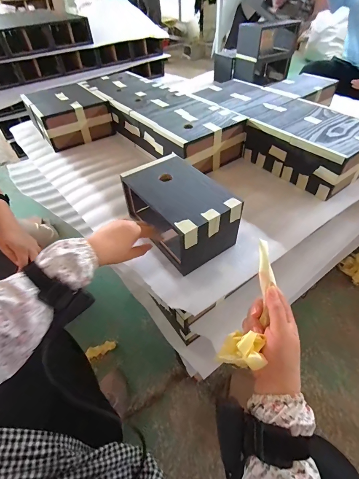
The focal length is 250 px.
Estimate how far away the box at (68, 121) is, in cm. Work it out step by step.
Endpoints: (34, 123), (106, 102)
Physical span ≈ 26.5 cm
Apparent span = sqrt((106 - 34)^2 + (123 - 102)^2) = 75 px
Depth = focal length * physical span / apparent span = 250 * 26.5 / 75 = 88.3 cm
